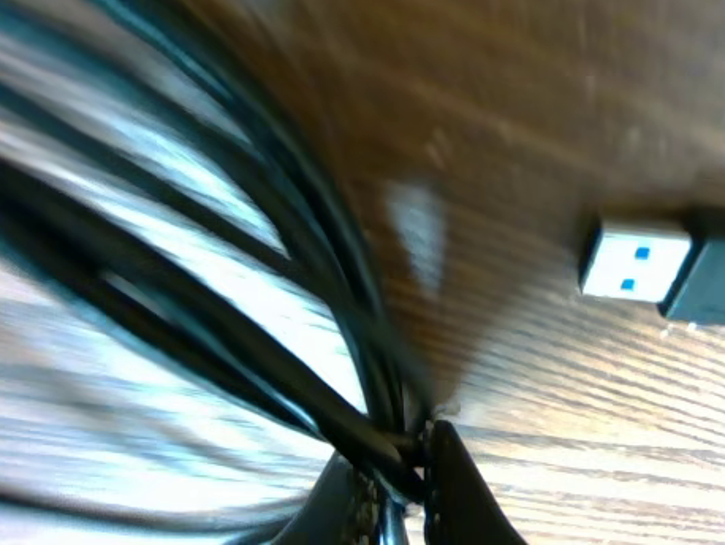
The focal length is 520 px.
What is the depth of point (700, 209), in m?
0.071
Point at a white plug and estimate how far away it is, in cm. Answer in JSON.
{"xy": [640, 251], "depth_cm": 7.1}
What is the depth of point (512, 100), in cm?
6.1
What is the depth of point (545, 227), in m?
0.073
